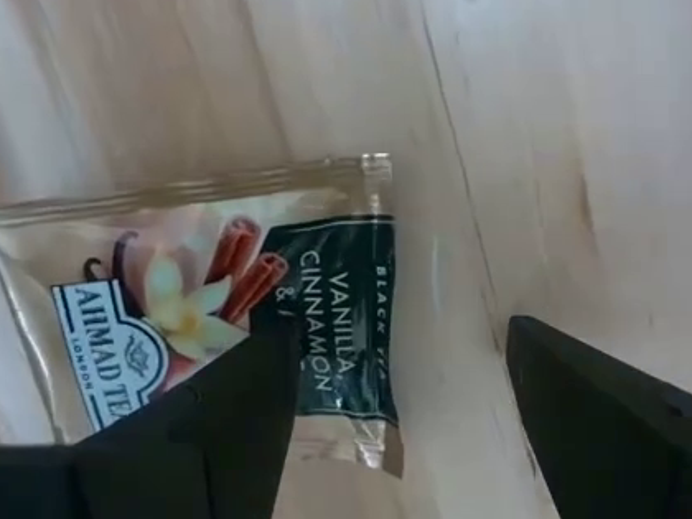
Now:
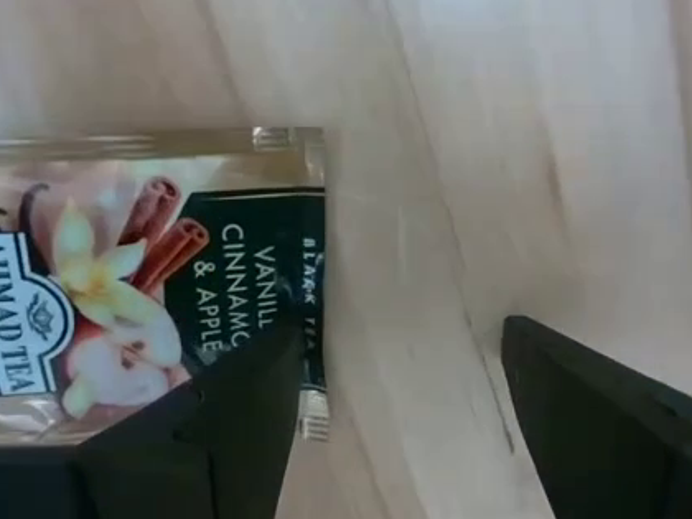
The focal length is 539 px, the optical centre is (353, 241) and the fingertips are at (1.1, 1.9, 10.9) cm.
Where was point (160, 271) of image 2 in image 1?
[245, 302]
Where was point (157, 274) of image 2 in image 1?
[242, 305]
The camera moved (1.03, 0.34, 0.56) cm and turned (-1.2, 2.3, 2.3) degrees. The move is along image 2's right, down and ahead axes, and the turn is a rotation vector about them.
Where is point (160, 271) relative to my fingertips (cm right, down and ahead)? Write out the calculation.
In image 1: (245, 302)
Lens distortion: small
Without the rotation = (245, 302) rotated by (1.2, -2.3, -2.3) degrees = (225, 296)
Disparity in x = 225 - 160 = 65 px
Pixels from centre = 225 - 353 = -128 px
Depth = (focal length * move right - pixels from centre * move ahead) / disparity = (539 * 1.03 - (-128) * 0.56) / 65 = (555.17 - (-71.68)) / 65 = 626.85 / 65 = 9.6 cm
Right of the camera = (x - centre x) * depth / focal length = (160 - 353) * 9.6 / 539 = -3.4 cm
Down from the camera = (y - centre y) * depth / focal length = (271 - 241) * 9.6 / 539 = 0.5 cm
Offset = (right, down, depth) - fingertips = (-3.4, 0.5, 9.6) - (1.1, 1.9, 10.9) = (-4.5, -1.4, -1.3) cm
Would closing now pinch that exact spot? maybe
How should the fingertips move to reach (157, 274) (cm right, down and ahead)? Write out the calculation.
In image 1: (242, 305)
Lens distortion: small
Without the rotation = (242, 305) rotated by (1.2, -2.3, -2.3) degrees = (222, 299)
Disparity in x = 222 - 157 = 65 px
Pixels from centre = 222 - 353 = -131 px
Depth = (focal length * move right - pixels from centre * move ahead) / disparity = (539 * 1.03 - (-131) * 0.56) / 65 = (555.17 - (-73.36)) / 65 = 628.53 / 65 = 9.7 cm
Right of the camera = (x - centre x) * depth / focal length = (157 - 353) * 9.7 / 539 = -3.5 cm
Down from the camera = (y - centre y) * depth / focal length = (274 - 241) * 9.7 / 539 = 0.6 cm
Offset = (right, down, depth) - fingertips = (-3.5, 0.6, 9.7) - (1.1, 1.9, 10.9) = (-4.6, -1.3, -1.2) cm
Would closing now pinch that exact spot? maybe
